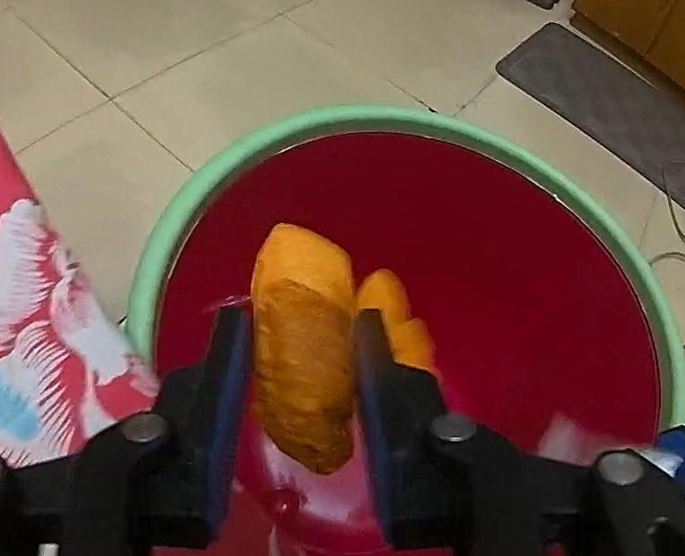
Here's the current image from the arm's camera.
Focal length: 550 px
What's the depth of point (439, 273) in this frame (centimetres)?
35.5 centimetres.
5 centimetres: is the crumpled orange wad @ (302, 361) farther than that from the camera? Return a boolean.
True
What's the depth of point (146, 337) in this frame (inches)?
7.7 inches.
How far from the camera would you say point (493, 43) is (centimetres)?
136.1 centimetres.
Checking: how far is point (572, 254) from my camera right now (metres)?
0.281 metres.
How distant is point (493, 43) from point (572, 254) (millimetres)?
1278 millimetres.
